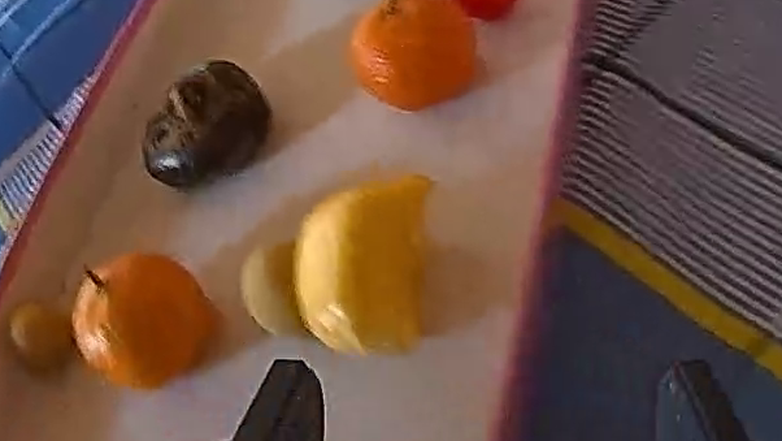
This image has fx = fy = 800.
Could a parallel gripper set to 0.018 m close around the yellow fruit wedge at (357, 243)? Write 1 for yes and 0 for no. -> 0
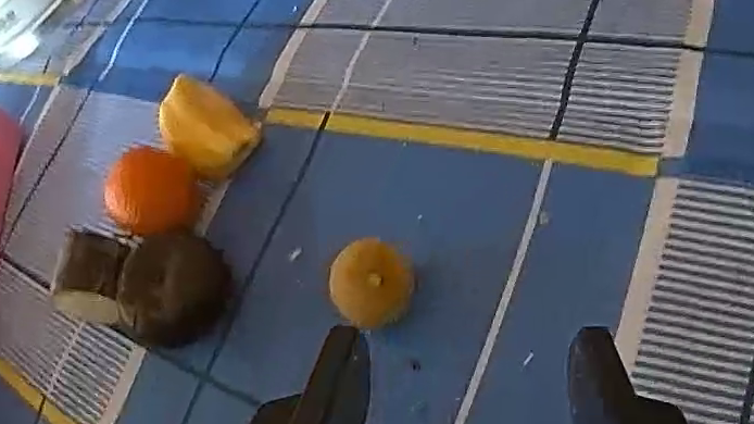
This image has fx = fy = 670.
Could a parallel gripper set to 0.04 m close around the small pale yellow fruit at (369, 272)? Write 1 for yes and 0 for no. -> 1
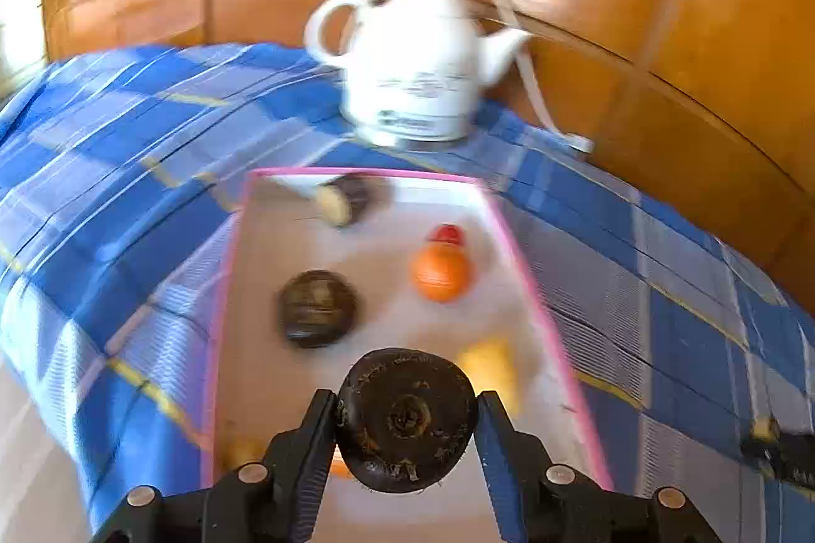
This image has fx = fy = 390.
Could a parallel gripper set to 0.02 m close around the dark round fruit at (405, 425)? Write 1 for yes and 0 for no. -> 0
